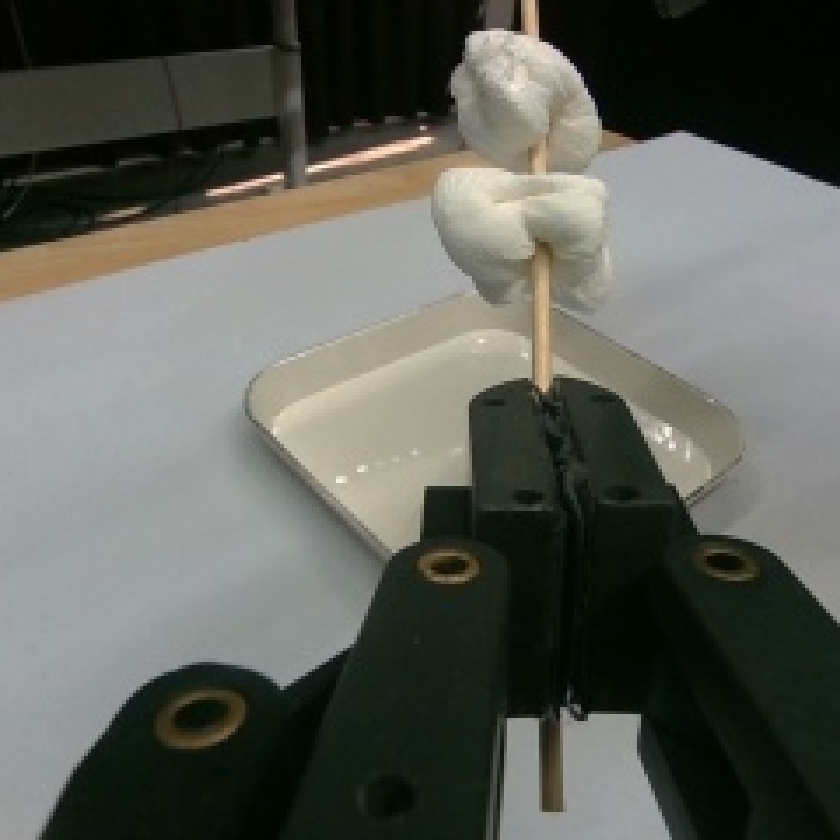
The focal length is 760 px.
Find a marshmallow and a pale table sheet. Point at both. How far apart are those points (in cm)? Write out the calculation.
Marshmallow: pixel (516, 85), depth ≈ 15.8 cm
Pale table sheet: pixel (29, 530), depth ≈ 25.0 cm
Gap across the image ≈ 18.8 cm
Depth gap = 25.0 − 15.8 = 9.2 cm
Straight-line distance = √(gap across the image² + depth gap²) = √(18.8² + 9.2²) = 20.9 cm
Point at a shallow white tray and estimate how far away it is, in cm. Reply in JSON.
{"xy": [358, 407], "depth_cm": 31.1}
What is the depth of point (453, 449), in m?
0.295
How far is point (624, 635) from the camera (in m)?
0.082
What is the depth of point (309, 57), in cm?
218.4
